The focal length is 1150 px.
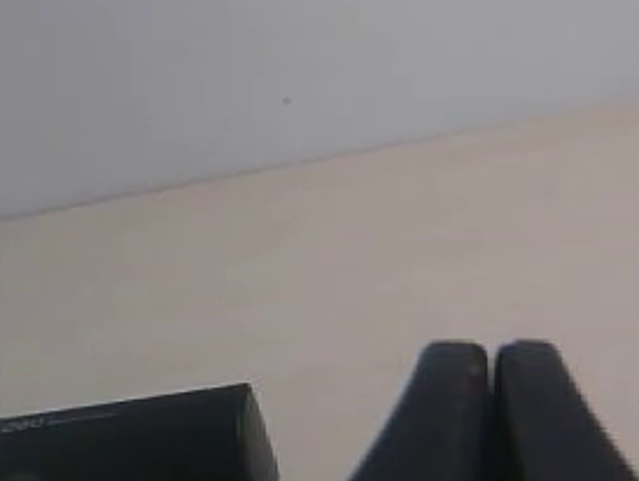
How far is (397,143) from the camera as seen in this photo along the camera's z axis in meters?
0.71

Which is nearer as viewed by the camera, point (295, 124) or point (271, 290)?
point (271, 290)

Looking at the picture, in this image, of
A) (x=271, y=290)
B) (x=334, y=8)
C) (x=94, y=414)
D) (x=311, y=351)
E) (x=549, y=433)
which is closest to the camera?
(x=549, y=433)

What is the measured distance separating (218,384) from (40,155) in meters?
0.27

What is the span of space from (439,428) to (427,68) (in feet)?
1.95

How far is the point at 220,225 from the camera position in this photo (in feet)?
2.21

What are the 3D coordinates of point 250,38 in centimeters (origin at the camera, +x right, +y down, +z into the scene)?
(-4.1, -11.9, 68.0)

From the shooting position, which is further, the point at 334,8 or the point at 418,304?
the point at 334,8

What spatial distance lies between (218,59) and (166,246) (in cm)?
11.4

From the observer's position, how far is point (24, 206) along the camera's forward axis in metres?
0.76

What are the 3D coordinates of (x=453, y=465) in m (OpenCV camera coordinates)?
(0.011, 0.017, 0.092)

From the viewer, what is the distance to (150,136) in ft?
2.38

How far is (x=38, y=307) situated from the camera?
64.9 centimetres

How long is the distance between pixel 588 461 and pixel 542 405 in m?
0.01

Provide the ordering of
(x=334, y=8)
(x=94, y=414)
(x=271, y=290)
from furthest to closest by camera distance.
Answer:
(x=334, y=8) > (x=271, y=290) > (x=94, y=414)

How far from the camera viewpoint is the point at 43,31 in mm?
693

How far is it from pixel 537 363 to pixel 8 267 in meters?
0.62

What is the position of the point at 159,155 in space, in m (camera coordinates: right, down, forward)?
(-0.098, -0.053, 0.731)

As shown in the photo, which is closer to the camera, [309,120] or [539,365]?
[539,365]

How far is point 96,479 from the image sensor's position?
410 millimetres

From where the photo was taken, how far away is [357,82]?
689mm

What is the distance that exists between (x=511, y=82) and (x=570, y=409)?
1.952ft

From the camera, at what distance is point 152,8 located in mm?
677
